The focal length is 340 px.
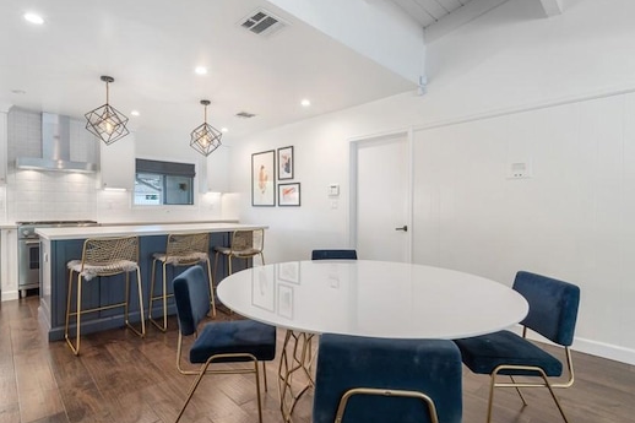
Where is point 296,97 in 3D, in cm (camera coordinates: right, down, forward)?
(-27, -135, 406)

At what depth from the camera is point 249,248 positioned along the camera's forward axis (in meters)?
3.92

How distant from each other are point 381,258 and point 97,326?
10.3 ft

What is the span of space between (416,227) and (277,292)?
2.65 meters

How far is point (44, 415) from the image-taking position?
1.71 m

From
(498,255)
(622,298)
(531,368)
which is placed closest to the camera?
(531,368)

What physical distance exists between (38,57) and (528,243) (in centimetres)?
459

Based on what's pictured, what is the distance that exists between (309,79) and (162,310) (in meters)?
2.87

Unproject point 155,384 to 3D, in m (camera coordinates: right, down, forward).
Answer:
(-1.08, 1.14, 2.08)

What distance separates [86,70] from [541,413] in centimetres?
442

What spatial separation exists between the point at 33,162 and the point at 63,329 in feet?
9.02

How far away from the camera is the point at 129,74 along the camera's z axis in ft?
10.5

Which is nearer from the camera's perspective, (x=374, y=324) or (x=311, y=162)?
(x=374, y=324)

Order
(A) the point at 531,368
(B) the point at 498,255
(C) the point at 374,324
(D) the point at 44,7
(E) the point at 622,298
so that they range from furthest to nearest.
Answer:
(B) the point at 498,255 → (E) the point at 622,298 → (D) the point at 44,7 → (A) the point at 531,368 → (C) the point at 374,324

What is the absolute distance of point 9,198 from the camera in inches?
166

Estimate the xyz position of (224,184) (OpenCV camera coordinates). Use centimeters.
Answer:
(-181, -51, 641)

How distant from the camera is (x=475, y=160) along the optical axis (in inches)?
135

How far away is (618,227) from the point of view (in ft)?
9.00

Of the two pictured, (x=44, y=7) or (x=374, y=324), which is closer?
(x=374, y=324)

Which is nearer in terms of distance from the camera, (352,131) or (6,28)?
(6,28)

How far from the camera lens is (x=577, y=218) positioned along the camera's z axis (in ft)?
9.54

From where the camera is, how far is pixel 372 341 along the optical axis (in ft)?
3.17

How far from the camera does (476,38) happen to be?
11.3ft
